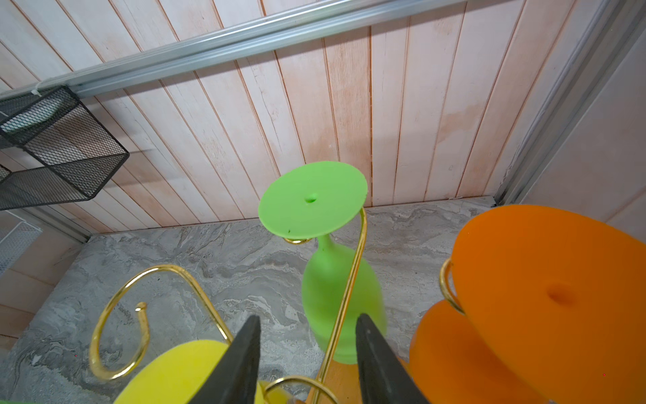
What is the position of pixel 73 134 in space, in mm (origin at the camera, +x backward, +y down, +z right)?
(-459, -124, -477)

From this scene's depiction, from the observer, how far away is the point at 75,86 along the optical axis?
1.167 feet

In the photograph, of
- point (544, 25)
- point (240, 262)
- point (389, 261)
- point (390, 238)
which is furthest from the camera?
point (240, 262)

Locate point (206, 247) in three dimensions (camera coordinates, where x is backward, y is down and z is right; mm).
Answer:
(-579, 118, -258)

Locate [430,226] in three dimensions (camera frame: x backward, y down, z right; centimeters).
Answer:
(-47.7, 5.5, 26.1)

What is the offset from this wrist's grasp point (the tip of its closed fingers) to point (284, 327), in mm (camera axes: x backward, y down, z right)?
(-327, 175, -42)

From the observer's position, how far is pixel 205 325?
458mm

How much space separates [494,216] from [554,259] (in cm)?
2.5

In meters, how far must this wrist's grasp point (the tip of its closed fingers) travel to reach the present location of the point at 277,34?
0.319

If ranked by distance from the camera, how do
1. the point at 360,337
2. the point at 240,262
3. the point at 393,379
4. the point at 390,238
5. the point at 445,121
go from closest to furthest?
the point at 393,379, the point at 360,337, the point at 445,121, the point at 390,238, the point at 240,262

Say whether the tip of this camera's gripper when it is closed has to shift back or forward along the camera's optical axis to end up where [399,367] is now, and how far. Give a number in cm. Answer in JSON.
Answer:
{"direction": "back", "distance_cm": 2.8}

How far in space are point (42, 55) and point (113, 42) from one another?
0.133 m

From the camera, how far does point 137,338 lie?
18.66 inches

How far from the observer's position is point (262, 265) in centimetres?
51.0

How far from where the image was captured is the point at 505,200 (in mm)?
477

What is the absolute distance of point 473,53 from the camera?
32.5 cm

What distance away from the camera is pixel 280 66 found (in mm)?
357

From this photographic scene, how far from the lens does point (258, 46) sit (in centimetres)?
29.5

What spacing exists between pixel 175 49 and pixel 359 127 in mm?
306

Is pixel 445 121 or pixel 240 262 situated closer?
pixel 445 121

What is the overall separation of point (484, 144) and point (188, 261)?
0.692m

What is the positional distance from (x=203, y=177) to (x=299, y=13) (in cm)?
39.4

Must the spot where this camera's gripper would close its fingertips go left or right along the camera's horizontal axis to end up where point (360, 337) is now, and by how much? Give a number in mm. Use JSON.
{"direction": "right", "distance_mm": 21}

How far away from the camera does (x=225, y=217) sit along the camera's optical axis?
0.639m

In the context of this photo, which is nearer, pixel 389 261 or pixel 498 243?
pixel 498 243

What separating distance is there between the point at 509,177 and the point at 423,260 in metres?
0.242

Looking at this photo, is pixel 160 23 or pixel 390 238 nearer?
pixel 160 23
